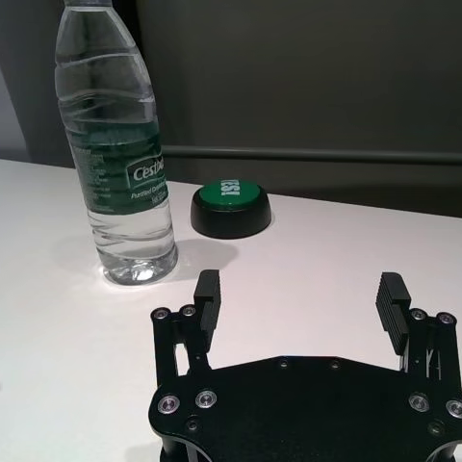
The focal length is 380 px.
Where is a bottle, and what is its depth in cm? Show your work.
Location: (113, 144)
Edges: (71, 150), (159, 130)
Size in pixels = √((159 - 71)² + (150 - 130)²) = 90 px
Physical size ≈ 6.0 cm
Distance from the camera = focal length · physical size / size in pixels = 380 · 6.0 / 90 = 25.3 cm
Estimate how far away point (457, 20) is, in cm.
69.4
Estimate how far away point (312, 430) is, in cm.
9.3
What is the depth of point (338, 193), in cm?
91.5
